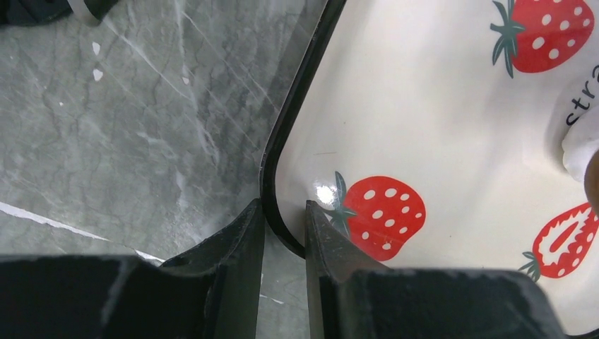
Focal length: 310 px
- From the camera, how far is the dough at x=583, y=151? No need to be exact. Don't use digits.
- Sixteen centimetres
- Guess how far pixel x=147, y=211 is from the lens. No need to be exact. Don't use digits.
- Fourteen centimetres
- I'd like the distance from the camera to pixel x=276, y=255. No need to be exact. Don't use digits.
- Sixteen centimetres
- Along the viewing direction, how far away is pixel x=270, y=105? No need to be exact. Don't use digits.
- Fourteen centimetres
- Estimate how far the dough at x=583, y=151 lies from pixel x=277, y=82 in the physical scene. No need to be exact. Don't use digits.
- Seventeen centimetres
